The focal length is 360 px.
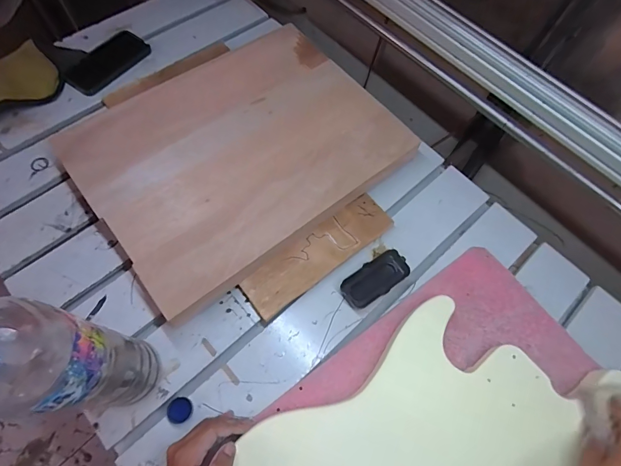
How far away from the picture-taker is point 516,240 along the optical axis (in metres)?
0.613

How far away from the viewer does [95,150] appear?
0.553 meters

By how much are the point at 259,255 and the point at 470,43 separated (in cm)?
42.2

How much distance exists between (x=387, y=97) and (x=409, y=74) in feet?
0.325

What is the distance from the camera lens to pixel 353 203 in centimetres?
60.2

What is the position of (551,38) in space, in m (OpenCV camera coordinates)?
(0.356, -0.287, 0.527)

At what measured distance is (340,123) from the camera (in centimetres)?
61.7

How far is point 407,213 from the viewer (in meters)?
0.625

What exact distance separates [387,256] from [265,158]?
0.249 meters

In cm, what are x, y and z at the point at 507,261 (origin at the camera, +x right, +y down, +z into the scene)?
(33.3, 4.7, 60.4)

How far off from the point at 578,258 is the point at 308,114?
2.158 feet

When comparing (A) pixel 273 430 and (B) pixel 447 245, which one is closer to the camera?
(A) pixel 273 430

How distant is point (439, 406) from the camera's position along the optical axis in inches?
18.22

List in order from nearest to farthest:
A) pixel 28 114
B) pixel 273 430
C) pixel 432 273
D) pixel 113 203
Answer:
1. pixel 273 430
2. pixel 113 203
3. pixel 432 273
4. pixel 28 114

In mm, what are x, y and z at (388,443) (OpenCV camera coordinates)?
(98, 265, 449)

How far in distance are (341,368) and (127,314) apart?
1.052 ft

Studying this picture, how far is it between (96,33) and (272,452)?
2.803ft

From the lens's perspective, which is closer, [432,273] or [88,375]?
[88,375]

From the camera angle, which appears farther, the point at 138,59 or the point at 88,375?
the point at 138,59

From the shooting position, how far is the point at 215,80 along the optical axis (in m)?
0.623

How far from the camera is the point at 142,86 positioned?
67.8cm

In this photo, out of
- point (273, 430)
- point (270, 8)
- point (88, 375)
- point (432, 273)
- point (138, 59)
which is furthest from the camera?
point (270, 8)

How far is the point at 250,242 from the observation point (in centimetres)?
51.2
